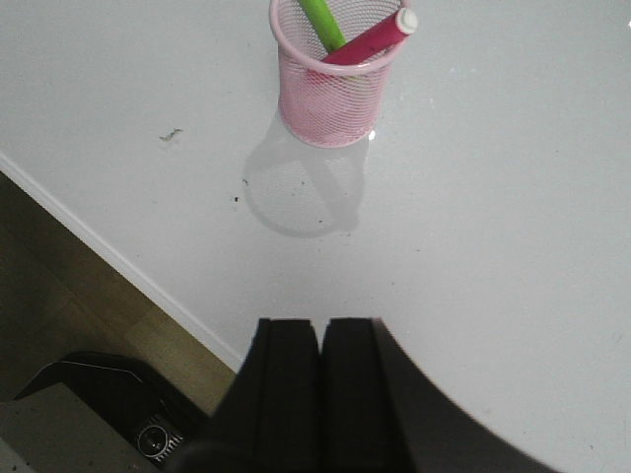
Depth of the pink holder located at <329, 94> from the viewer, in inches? 12.7 inches.
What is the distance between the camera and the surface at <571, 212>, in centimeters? 38.2 centimeters.
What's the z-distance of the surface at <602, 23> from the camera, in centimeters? 45.8 centimeters.
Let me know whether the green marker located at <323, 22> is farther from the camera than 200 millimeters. Yep.
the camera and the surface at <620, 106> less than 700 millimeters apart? Yep.
